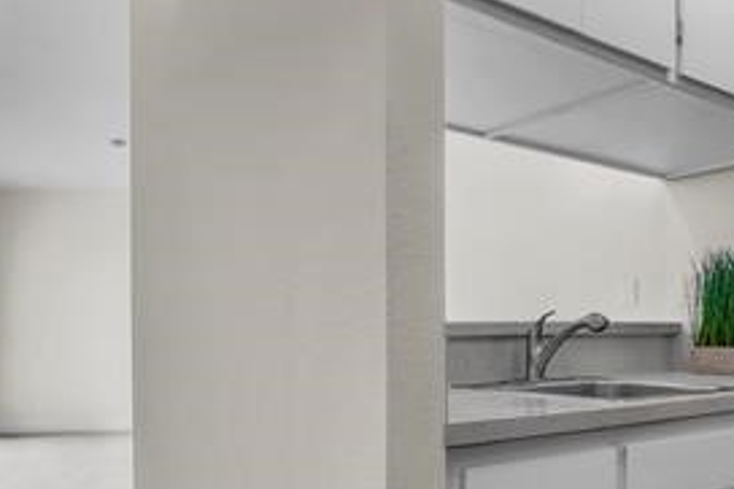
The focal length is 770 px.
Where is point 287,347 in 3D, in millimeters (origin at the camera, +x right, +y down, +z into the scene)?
(-146, 189, 1377)

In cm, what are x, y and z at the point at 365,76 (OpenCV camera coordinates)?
(0, -25, 120)

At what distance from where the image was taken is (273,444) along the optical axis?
1410mm

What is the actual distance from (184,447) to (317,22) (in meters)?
1.00

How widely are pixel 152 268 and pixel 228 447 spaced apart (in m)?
0.58

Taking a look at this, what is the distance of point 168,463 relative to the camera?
1.81 m

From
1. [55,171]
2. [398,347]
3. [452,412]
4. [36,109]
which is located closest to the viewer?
[398,347]

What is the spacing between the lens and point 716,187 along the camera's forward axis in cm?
283

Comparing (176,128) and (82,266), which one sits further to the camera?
(82,266)

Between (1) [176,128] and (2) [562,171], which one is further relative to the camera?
(2) [562,171]

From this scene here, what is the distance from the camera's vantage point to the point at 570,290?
9.96ft

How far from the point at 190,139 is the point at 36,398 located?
642cm

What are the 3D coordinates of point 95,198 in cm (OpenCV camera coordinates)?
(-268, -43, 753)

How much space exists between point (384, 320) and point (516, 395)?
0.79 meters

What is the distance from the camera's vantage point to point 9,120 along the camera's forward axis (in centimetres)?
494

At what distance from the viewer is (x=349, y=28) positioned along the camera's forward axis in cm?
124

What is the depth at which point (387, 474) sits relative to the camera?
44.4 inches

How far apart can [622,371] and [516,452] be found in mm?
1413

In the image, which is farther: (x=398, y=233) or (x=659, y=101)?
(x=659, y=101)

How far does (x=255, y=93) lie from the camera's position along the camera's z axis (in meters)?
1.51

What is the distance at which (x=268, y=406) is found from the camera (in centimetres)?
143

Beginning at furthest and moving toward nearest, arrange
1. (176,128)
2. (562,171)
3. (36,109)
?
(36,109) → (562,171) → (176,128)

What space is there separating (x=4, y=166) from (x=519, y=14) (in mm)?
5819
